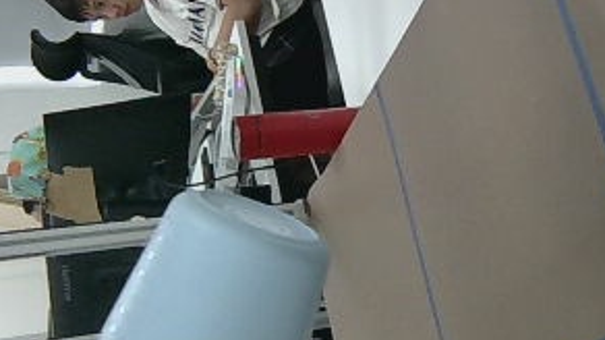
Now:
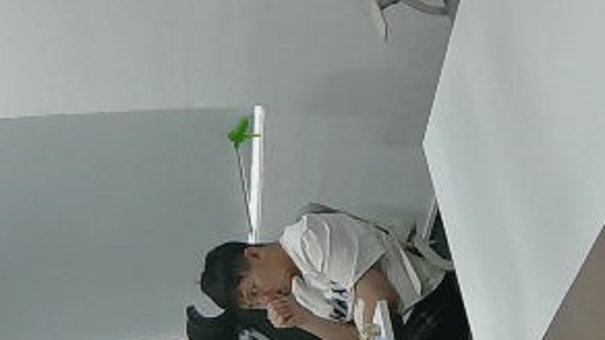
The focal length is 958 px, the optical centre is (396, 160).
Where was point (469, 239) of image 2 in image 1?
out of view
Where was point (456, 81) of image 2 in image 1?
out of view
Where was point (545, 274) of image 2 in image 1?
out of view
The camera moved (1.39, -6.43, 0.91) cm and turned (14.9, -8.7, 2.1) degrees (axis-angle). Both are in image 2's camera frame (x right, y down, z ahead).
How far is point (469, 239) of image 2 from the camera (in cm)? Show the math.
Same point in image 1: out of view, so can't triangulate
Estimated depth ≈ 159.8 cm
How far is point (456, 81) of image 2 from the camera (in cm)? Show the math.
Same point in image 1: out of view, so can't triangulate
Estimated depth ≈ 161.8 cm
